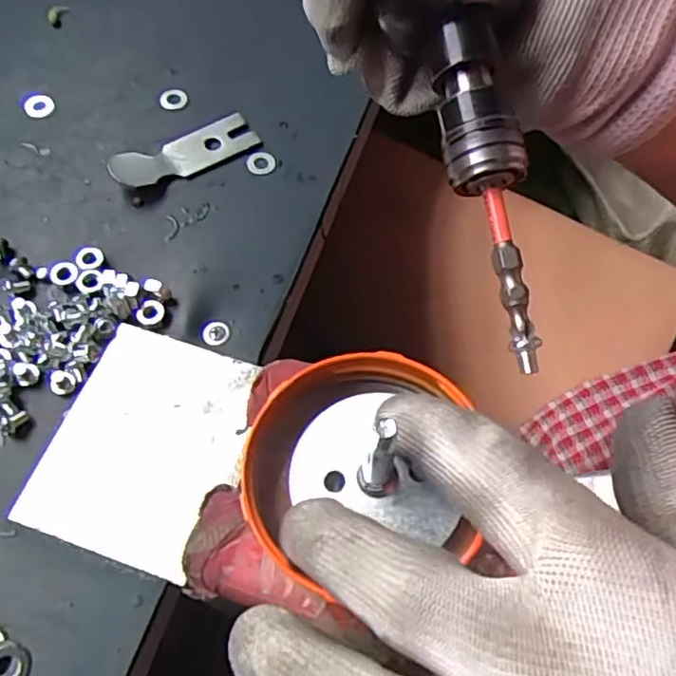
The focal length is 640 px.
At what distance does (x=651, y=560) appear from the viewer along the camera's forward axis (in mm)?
119

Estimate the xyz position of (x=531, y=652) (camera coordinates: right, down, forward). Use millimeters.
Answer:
(34, 55, 113)

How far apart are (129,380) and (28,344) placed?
38 mm

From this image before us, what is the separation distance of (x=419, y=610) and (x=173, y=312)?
153mm

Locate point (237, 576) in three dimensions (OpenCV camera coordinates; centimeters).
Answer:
(-2.7, 6.4, 17.1)

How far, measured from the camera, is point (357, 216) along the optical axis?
13.97 inches

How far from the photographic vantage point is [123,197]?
26.2 cm

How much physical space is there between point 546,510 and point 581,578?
0.014 meters

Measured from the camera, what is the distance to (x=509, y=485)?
13.3cm

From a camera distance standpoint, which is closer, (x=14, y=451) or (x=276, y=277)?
(x=14, y=451)

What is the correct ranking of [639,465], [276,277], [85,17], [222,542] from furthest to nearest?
1. [85,17]
2. [276,277]
3. [222,542]
4. [639,465]

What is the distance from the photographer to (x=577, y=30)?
0.161 m

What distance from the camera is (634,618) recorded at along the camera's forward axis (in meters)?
0.113

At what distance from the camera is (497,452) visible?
13.8cm

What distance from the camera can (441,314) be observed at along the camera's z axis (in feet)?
1.253

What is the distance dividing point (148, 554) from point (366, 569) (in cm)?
9.2

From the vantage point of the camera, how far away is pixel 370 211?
35.3cm

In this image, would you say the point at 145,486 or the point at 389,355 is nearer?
the point at 389,355

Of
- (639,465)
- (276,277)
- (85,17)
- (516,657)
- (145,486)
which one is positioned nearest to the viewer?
(516,657)

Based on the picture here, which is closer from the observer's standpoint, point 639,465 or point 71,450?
point 639,465

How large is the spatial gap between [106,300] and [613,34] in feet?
0.597

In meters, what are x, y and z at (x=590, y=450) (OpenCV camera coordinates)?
(0.129, 0.058, 0.329)

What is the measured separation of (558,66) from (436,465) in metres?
0.106
